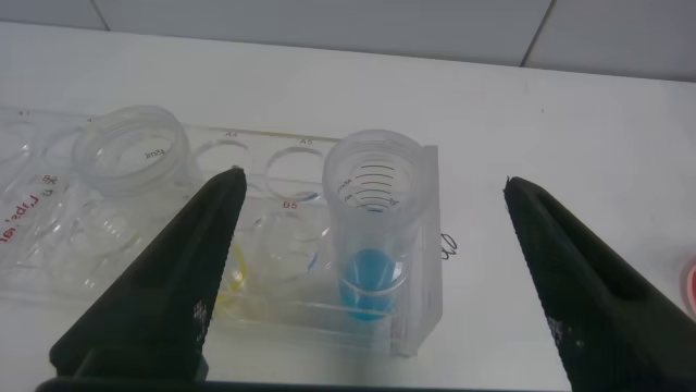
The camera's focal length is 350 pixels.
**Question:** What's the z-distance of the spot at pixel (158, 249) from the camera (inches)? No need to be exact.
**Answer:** That's 3 inches.

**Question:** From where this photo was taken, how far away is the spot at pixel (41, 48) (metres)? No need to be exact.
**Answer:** I'd say 0.33 metres.

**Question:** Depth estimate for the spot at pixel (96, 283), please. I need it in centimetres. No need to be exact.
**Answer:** Around 20 centimetres.

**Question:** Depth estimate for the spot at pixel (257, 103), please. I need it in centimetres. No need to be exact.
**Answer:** 29 centimetres.

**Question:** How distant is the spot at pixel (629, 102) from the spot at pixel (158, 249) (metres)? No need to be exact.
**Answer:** 0.37 metres or so.

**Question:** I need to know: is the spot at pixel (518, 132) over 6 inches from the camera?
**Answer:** yes

